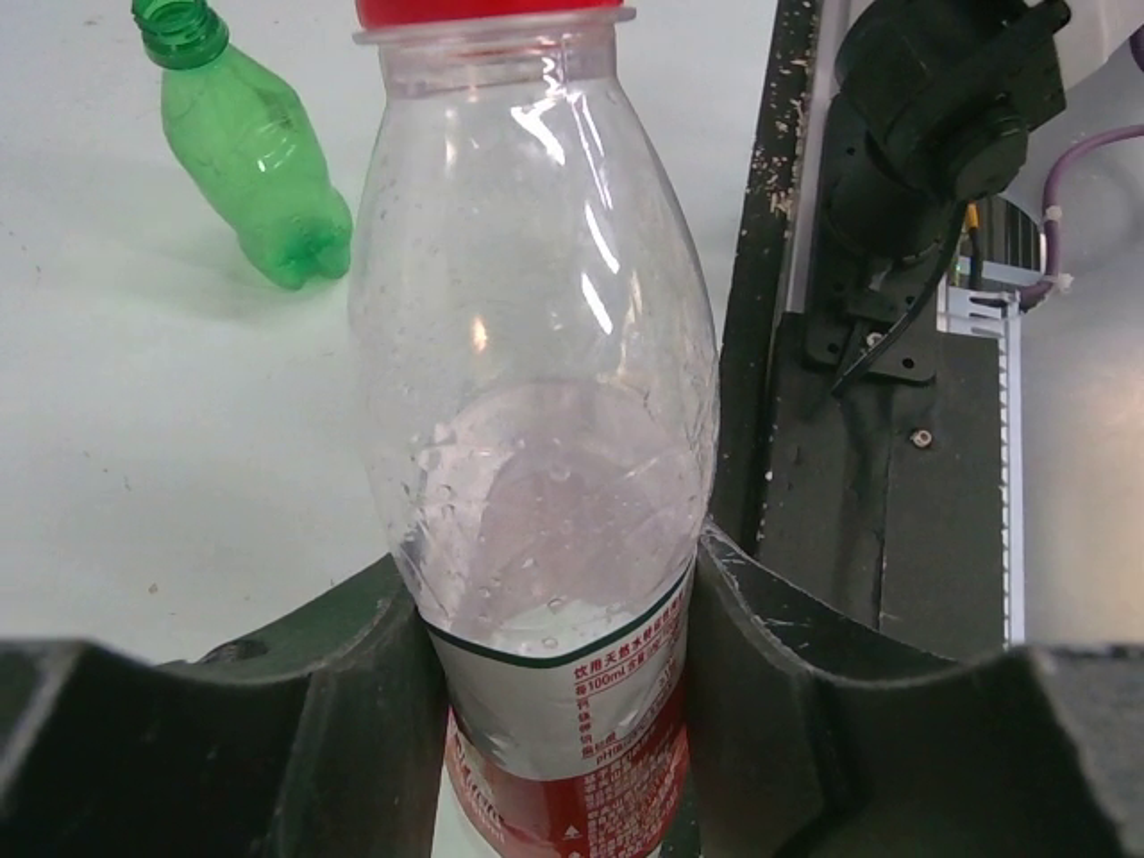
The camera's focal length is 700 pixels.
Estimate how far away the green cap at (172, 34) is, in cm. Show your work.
Physical size ≈ 3.1 cm
Edges: (142, 34), (227, 34)
Size in pixels = 227 − 142 = 85 px
Distance from the camera = focal length × physical size ÷ size in pixels = 700 × 3.1 ÷ 85 = 25.5 cm
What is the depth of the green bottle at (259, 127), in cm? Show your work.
Physical size ≈ 5.8 cm
Edges: (181, 163), (302, 108)
Size in pixels = √((302 − 181)² + (163 − 108)²) = 133 px
Distance from the camera = focal length × physical size ÷ size in pixels = 700 × 5.8 ÷ 133 = 30.5 cm
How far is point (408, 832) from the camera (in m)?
0.094
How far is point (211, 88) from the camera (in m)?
0.283
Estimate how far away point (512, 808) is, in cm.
11.0
